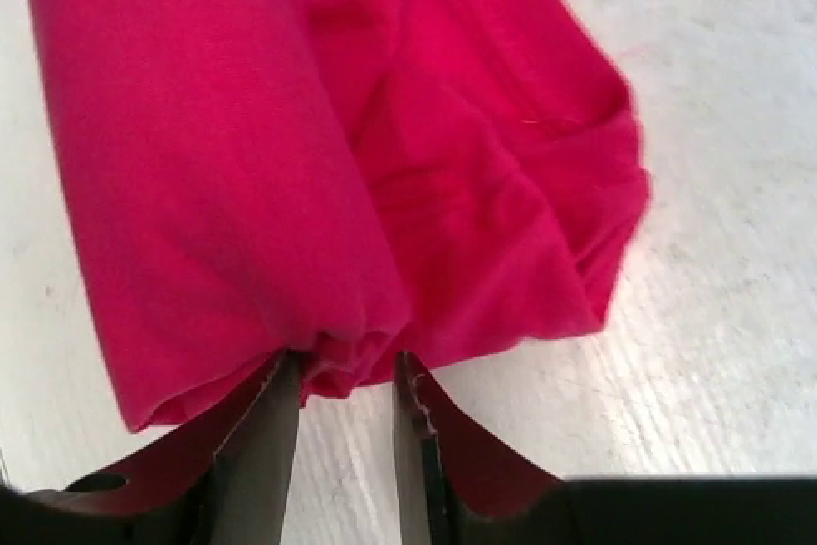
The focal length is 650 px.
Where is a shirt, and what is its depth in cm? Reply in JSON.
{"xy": [223, 170], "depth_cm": 15.8}
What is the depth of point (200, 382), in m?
0.159
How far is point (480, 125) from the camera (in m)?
0.191
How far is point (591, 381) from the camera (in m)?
0.191
